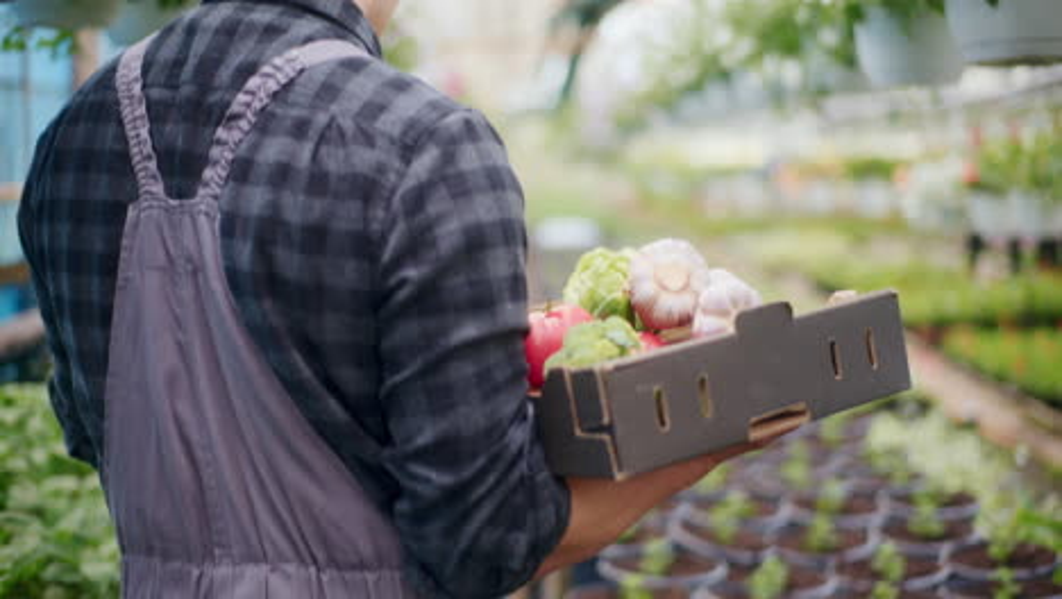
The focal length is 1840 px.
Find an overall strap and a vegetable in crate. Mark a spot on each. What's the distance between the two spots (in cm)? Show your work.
Overall strap: at (259, 103), depth ≈ 176.8 cm
Vegetable in crate: at (595, 343), depth ≈ 184.2 cm
Difference across the image ≈ 39.9 cm
Depth difference = 184.2 - 176.8 = 7.4 cm
Straight-line distance = √(difference across the image² + depth difference²) = √(39.9² + 7.4²) = 40.6 cm
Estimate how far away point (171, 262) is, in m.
1.790
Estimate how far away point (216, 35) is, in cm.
182.5
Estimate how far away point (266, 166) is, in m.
1.744
